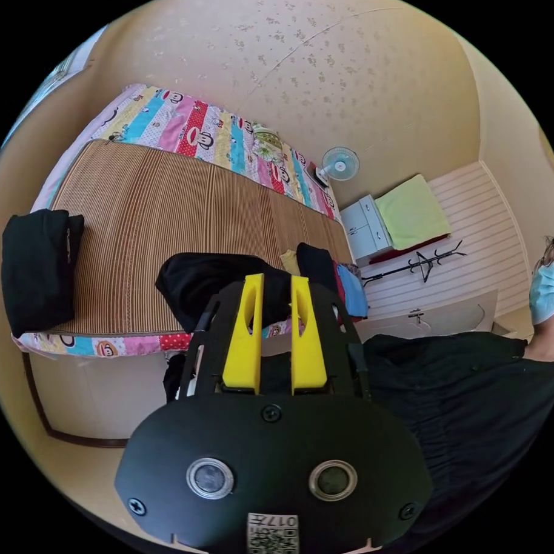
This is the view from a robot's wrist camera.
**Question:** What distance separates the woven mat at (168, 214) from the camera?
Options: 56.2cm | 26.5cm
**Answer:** 56.2cm

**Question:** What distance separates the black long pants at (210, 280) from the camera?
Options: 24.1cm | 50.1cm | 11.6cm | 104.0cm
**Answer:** 50.1cm

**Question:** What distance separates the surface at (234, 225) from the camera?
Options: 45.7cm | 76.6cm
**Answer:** 76.6cm

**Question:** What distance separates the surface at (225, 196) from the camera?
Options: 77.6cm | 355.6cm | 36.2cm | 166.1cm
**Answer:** 77.6cm

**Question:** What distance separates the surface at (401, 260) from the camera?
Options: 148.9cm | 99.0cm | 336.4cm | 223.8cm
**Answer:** 223.8cm

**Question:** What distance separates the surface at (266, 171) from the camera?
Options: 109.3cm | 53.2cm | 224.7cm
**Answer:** 109.3cm

